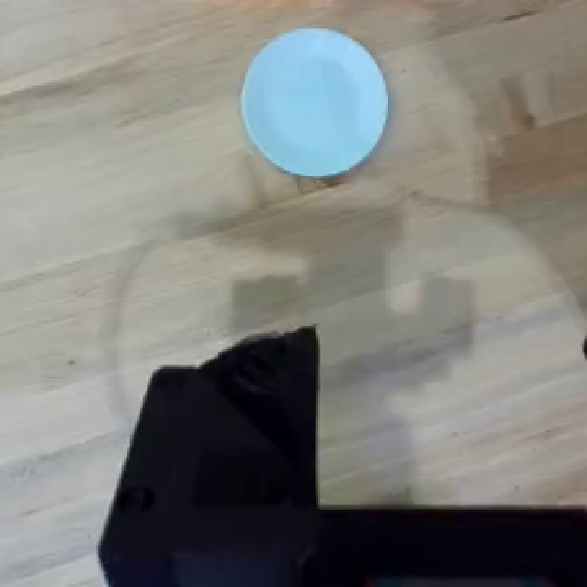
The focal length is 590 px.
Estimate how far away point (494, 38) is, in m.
0.48
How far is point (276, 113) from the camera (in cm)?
46.7
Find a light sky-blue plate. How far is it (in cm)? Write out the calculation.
Position in the image: (313, 82)
Endpoints: (242, 102), (387, 102)
Apparent size = 387 - 242 = 145 px
True size ≈ 11.4 cm
Depth = focal length * true size / apparent size = 590 * 11.4 / 145 = 46.4 cm
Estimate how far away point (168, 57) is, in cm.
46.3
